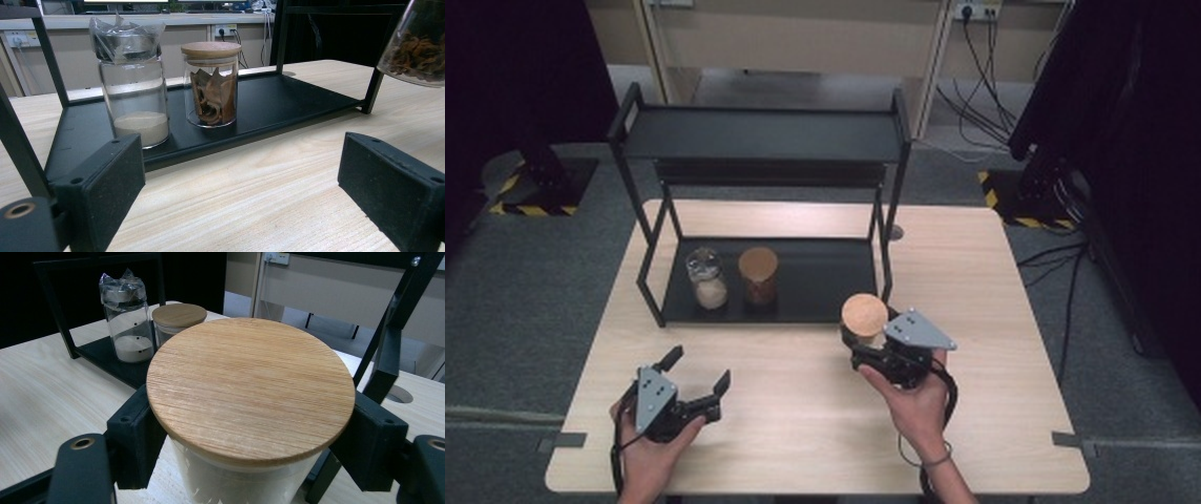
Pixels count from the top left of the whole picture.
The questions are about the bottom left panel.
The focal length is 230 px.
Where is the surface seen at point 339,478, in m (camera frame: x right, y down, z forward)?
(0.113, 0.097, 0.219)

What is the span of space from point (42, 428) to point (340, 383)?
29.8cm

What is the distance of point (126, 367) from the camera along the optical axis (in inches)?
13.12

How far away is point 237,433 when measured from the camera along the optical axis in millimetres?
52

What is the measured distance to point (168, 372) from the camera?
66 mm

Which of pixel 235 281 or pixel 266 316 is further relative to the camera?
pixel 266 316

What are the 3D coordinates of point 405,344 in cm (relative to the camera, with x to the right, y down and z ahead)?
(164.6, -30.7, 202.9)

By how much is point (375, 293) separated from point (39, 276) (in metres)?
1.527

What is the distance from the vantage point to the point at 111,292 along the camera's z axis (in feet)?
0.920

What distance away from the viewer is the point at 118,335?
31.5cm

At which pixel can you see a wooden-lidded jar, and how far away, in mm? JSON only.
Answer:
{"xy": [250, 389], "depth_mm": 61}

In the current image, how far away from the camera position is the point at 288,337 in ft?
0.259

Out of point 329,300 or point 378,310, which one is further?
point 329,300

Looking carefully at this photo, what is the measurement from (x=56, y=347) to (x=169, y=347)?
0.417 m

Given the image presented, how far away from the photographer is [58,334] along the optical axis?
42.9 centimetres

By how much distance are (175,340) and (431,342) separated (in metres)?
1.652

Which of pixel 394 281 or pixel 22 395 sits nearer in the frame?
pixel 22 395

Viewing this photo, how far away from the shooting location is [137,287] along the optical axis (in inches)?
11.72
